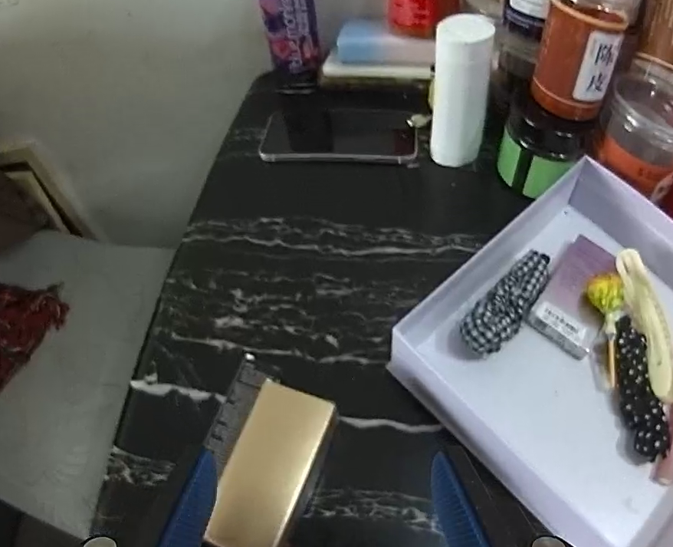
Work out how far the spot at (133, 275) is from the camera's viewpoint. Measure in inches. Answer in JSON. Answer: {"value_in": 28.4}
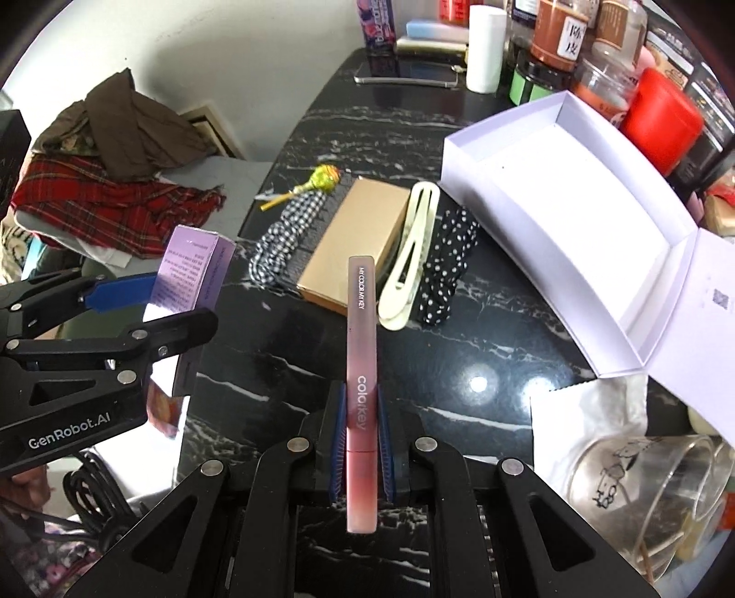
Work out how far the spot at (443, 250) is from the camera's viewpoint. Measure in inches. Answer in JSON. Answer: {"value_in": 7.5}
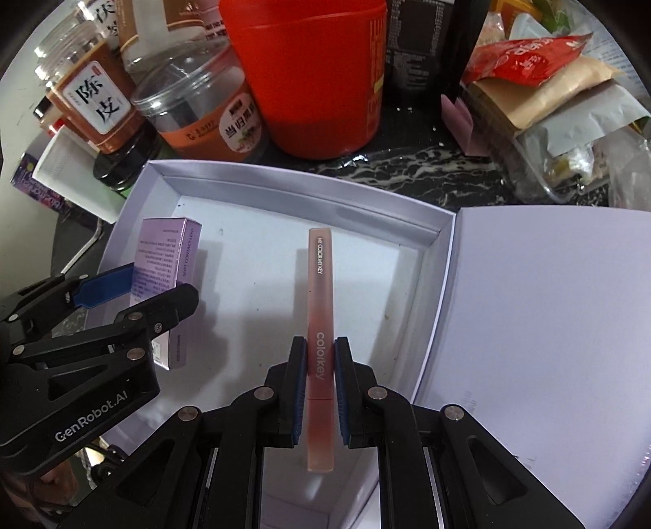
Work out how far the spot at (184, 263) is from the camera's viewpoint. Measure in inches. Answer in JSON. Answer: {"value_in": 5.0}
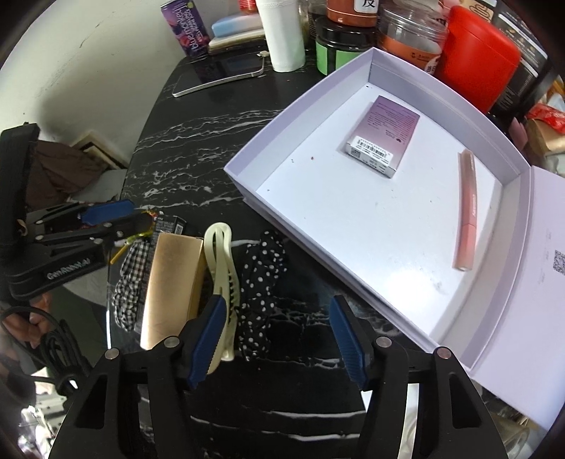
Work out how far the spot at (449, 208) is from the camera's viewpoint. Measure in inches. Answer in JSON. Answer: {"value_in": 6.1}
